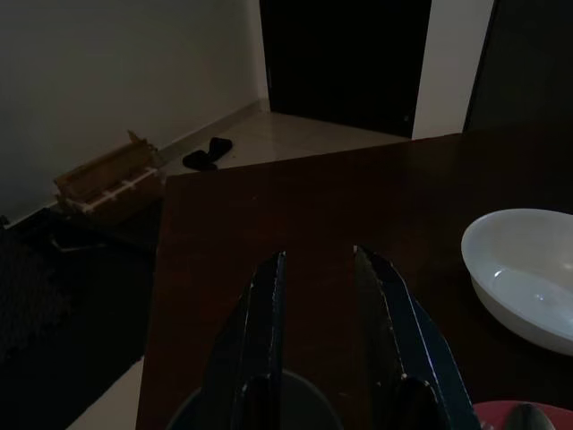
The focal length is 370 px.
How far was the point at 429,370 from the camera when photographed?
0.066 m

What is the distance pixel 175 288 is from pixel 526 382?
28.9 cm

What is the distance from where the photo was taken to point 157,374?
270mm

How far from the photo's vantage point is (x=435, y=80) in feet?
3.044

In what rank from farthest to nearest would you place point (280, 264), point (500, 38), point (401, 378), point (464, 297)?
point (500, 38) → point (464, 297) → point (280, 264) → point (401, 378)

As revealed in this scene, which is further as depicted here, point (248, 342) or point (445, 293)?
point (445, 293)

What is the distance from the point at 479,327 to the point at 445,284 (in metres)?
0.048

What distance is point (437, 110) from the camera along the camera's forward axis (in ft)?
3.147

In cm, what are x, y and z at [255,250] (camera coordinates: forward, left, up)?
(38.2, 3.5, -3.8)

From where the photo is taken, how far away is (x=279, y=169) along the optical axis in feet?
1.708

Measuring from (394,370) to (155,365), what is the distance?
0.256m

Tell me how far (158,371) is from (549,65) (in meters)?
1.027

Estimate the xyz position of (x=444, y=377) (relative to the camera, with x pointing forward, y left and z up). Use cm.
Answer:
(6.5, -2.8, -2.9)

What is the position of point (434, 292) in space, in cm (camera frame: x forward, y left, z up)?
(31.7, -12.7, -6.9)

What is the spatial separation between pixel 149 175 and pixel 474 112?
3.878 ft

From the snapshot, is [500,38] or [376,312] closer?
[376,312]

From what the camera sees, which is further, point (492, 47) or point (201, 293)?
point (492, 47)

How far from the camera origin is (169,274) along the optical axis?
0.360 metres

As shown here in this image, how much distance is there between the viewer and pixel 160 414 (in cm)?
24.6

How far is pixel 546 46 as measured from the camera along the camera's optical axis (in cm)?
83.6

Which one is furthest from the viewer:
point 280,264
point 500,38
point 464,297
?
point 500,38

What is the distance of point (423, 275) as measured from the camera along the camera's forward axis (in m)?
0.334

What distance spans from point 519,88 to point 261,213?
2.679 ft
